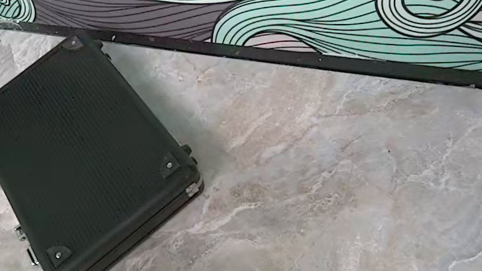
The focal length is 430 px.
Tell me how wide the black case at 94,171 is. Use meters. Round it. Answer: Best guess: 0.20 m.
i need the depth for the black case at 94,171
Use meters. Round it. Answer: 0.52 m from the camera.
